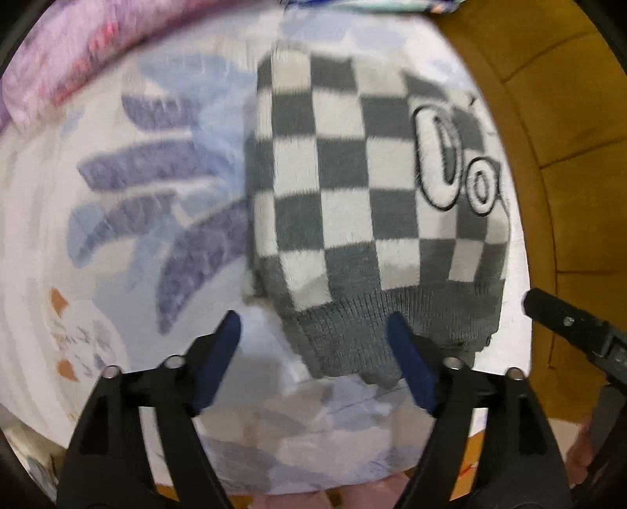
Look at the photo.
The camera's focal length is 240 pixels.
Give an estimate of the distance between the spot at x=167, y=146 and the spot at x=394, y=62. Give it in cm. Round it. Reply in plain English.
That's roughly 36 cm.
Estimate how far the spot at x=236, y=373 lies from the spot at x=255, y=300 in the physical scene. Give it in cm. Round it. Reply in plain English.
~9 cm
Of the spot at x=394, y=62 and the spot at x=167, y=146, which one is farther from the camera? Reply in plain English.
The spot at x=394, y=62 is deeper.
